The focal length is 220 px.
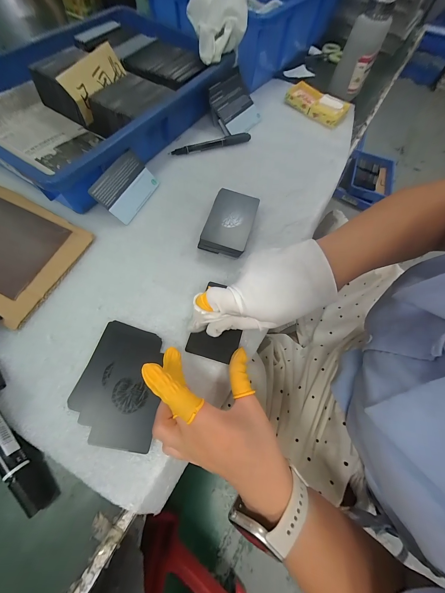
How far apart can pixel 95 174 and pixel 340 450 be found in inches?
17.99

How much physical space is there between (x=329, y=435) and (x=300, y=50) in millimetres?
759

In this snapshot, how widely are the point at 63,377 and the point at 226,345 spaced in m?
0.16

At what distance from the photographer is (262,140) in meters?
0.37

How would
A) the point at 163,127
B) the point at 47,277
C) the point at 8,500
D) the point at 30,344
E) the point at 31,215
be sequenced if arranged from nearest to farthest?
the point at 8,500 → the point at 30,344 → the point at 47,277 → the point at 31,215 → the point at 163,127

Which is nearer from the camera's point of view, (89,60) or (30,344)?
(30,344)

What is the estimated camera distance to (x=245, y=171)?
0.34 m

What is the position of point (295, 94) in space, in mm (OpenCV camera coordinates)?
(132, -367, 398)

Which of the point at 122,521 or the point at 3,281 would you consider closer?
the point at 122,521

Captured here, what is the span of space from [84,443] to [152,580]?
2.013 ft

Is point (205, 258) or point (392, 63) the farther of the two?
point (392, 63)

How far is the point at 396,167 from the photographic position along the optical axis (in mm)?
1421

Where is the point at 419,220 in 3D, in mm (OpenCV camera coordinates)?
(198, -77, 221)

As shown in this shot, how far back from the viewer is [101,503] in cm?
17.9

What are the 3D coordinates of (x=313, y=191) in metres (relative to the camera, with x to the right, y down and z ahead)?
(0.139, -0.159, 0.334)

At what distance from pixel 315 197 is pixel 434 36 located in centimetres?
246.1

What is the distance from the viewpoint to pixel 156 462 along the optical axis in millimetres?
195

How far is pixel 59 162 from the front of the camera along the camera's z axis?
0.997ft

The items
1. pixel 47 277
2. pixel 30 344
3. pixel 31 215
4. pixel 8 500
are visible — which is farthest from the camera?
pixel 31 215

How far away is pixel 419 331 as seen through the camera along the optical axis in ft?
0.68

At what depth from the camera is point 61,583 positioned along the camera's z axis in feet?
0.53

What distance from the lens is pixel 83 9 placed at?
40.7cm

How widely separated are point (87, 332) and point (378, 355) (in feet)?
1.00
